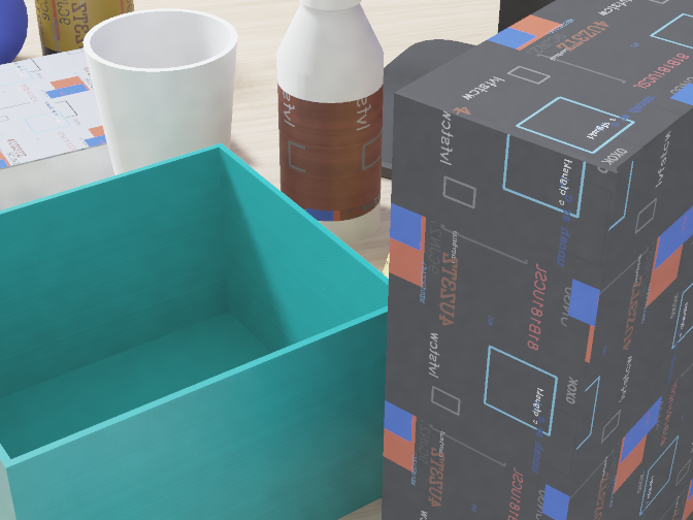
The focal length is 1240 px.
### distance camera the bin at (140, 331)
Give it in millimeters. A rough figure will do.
547 mm

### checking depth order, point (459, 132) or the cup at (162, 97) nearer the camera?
Point (459, 132)

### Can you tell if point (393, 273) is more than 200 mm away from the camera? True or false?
True

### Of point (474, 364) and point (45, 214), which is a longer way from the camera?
Point (45, 214)

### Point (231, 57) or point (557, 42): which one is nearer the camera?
Point (557, 42)

